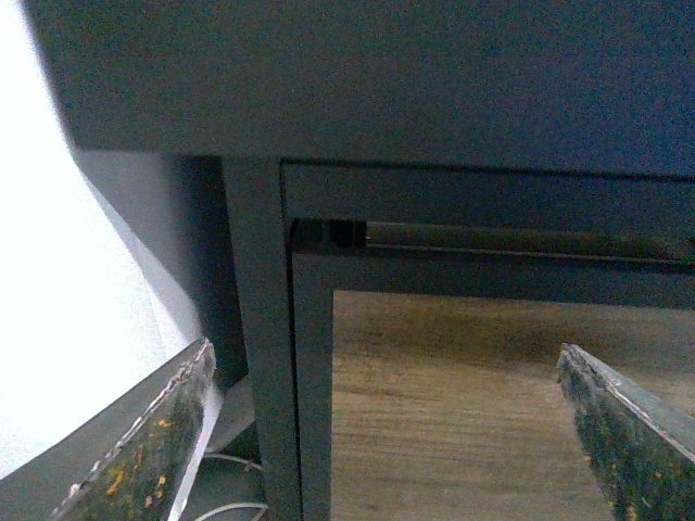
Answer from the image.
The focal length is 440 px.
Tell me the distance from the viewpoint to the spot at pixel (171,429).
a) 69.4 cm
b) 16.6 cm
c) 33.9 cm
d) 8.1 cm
d)
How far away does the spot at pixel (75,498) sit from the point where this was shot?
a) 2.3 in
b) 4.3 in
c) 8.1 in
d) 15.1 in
a)
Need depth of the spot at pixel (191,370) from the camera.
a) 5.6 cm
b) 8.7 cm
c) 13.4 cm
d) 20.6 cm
b)
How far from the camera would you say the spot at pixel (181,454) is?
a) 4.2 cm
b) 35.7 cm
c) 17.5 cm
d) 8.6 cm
d)
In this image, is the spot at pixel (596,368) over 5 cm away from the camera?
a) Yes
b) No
a)
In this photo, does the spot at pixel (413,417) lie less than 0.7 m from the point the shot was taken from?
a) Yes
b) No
a)
